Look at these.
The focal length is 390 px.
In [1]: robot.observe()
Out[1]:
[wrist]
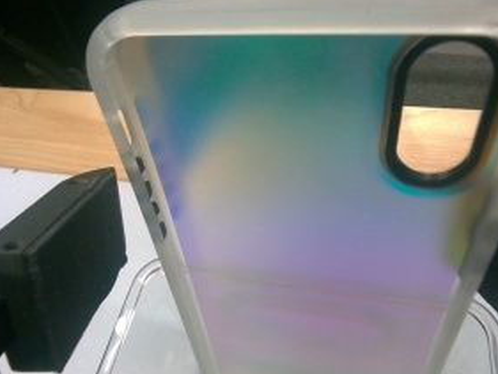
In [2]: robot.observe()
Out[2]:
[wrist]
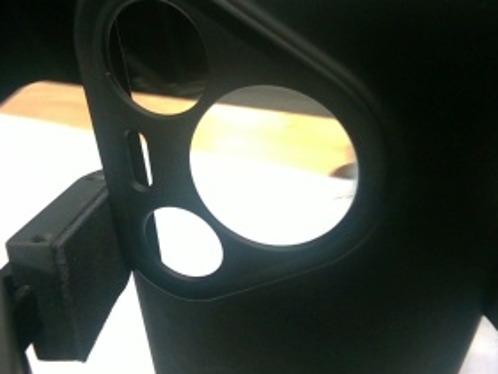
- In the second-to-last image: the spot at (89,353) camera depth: 18.0 cm
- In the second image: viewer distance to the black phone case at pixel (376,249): 7.6 cm
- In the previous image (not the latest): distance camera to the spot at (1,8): 109.9 cm
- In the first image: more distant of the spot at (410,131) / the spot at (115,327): the spot at (410,131)
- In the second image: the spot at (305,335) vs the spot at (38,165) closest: the spot at (305,335)
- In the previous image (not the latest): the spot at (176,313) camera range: 18.5 cm
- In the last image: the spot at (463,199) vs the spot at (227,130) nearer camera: the spot at (463,199)
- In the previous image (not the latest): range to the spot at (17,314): 6.8 cm
